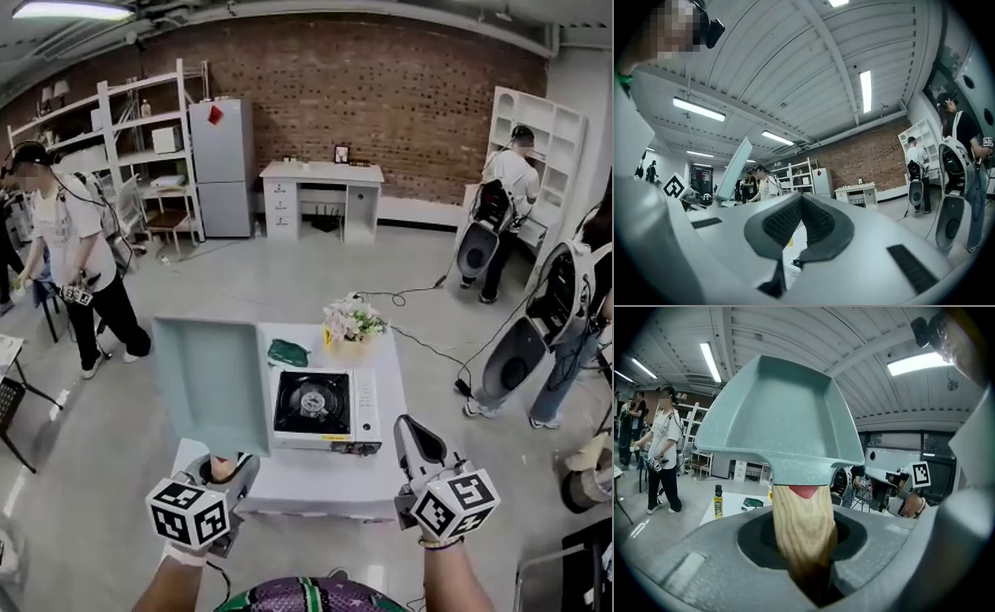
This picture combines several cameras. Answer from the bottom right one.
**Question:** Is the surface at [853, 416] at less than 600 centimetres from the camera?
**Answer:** Yes

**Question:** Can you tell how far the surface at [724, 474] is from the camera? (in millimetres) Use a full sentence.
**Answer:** Relative to the camera, the surface at [724, 474] sits at a depth of 2175 millimetres.

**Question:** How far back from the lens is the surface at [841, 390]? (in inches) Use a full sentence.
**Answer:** The z-distance from the camera to the surface at [841, 390] is 68.0 inches.

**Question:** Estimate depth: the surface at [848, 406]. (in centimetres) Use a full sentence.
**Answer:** Relative to the camera, the surface at [848, 406] sits at a depth of 226.1 centimetres.

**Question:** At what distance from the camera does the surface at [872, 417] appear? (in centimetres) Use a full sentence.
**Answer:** From the viewpoint of this photo, the surface at [872, 417] is 225.4 centimetres away.

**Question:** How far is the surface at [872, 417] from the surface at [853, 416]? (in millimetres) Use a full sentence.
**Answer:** A straight line from the surface at [872, 417] to the surface at [853, 416] would be 637 millimetres long.

